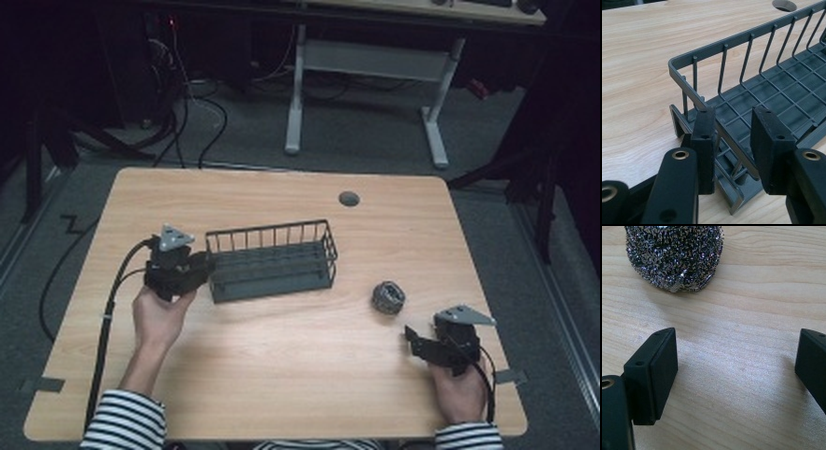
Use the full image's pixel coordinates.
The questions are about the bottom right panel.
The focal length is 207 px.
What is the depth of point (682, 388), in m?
0.10
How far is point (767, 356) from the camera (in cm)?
11.3
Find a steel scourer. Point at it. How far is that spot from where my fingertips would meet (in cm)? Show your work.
Where the fingertips would meet: pixel (736, 347), depth ≈ 11.2 cm
Steel scourer: pixel (673, 254), depth ≈ 10.2 cm
Ahead = object depth − fingertip depth = 10.2 − 11.2 = -1.0 cm
Right of the fingertips ≈ -3.2 cm
Down from the fingertips ≈ -4.7 cm
Distance = √(ahead² + right² + down²) = √((-1.0)² + (-3.2)² + (-4.7)²) = 5.8 cm
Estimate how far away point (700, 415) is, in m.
0.10
